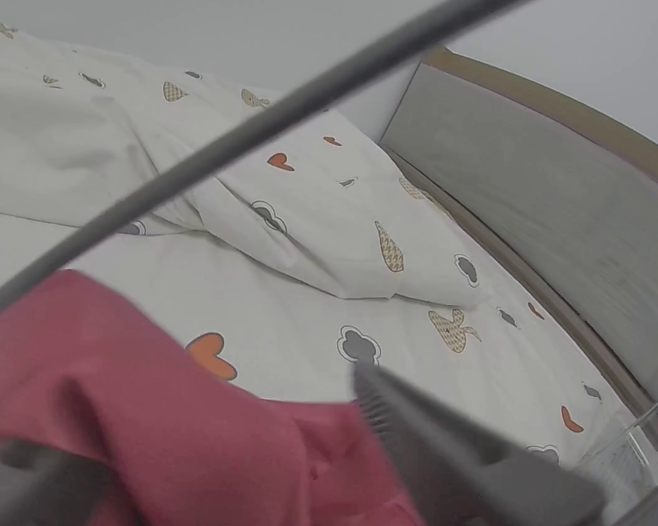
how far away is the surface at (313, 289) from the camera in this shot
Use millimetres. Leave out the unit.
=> 328
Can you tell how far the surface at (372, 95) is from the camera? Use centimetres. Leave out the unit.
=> 97.4
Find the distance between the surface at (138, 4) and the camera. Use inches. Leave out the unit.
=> 18.5
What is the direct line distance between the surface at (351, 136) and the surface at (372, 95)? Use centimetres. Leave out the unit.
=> 43.0
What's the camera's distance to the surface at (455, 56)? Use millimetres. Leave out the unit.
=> 889
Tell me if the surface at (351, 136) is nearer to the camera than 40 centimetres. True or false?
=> false
